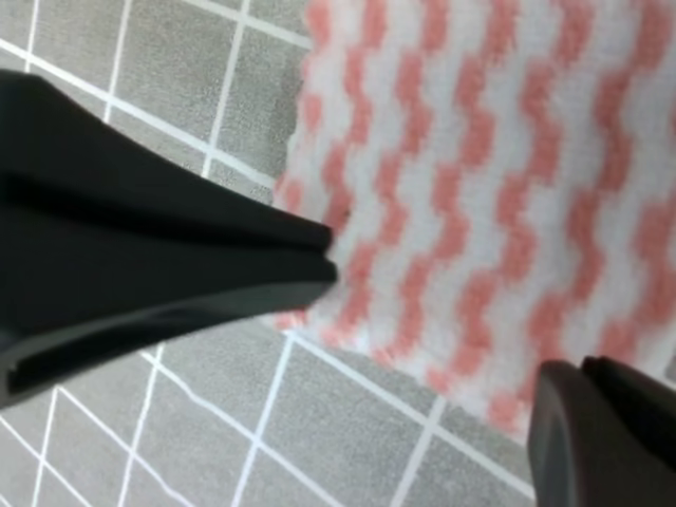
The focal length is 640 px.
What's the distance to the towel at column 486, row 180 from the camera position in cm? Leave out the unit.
14.5

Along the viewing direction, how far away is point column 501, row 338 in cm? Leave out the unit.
14.8

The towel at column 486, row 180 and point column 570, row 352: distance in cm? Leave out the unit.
4.2

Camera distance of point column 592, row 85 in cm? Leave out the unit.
13.1

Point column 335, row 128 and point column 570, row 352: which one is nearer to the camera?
point column 570, row 352

